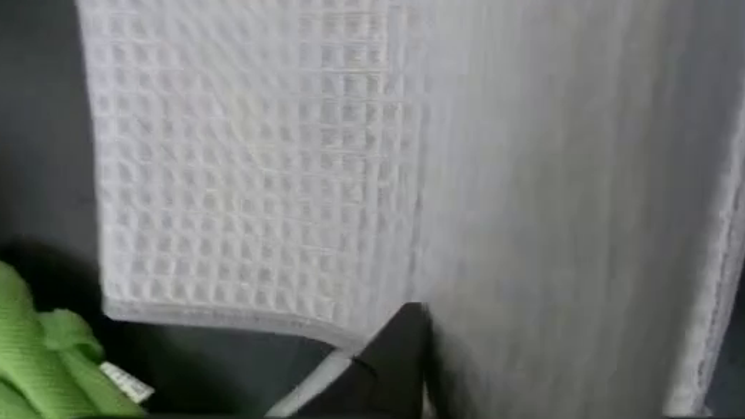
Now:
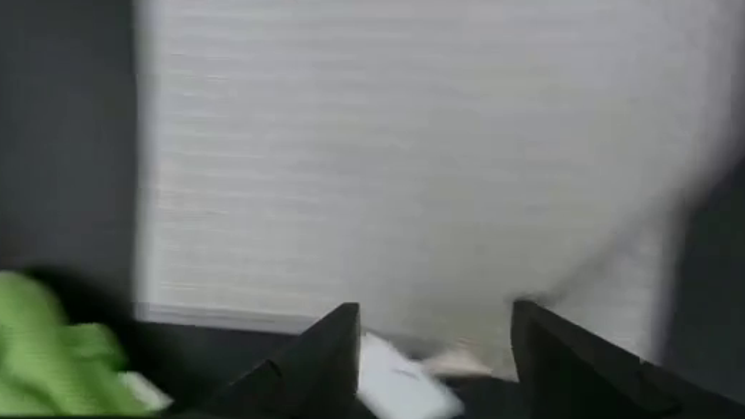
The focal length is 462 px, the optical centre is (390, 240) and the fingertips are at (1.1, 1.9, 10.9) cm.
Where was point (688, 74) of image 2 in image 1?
out of view
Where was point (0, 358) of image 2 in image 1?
out of view
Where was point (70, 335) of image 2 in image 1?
[38, 324]
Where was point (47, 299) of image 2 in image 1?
[13, 284]
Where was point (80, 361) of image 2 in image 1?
[51, 352]
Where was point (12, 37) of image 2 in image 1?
out of view
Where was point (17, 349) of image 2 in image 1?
out of view
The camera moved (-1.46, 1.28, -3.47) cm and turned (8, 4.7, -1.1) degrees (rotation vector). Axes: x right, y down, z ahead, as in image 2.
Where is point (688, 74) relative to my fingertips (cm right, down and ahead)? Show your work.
Match in image 1: out of view, so can't triangulate
Depth by eye ≈ 14.1 cm
Right of the camera = (x - centre x) × depth / focal length = (688 - 390) × 14.1 / 462 = 9.1 cm
Down from the camera = (y - centre y) × depth / focal length = (74 - 240) × 14.1 / 462 = -5.1 cm
From the fingertips = (right, down, depth) - fingertips = (9.1, -5.1, 14.1) - (1.1, 1.9, 10.9) = (8.0, -7.0, 3.2) cm
Between the fingers? no
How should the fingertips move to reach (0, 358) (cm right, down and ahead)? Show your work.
Match in image 1: out of view, so can't triangulate
Depth by eye ≈ 19.9 cm
Right of the camera ≈ -17.0 cm
Down from the camera ≈ 5.1 cm
From the fingertips = (right, down, depth) - fingertips = (-17.0, 5.1, 19.9) - (1.1, 1.9, 10.9) = (-18.1, 3.2, 9.0) cm
Between the fingers? no
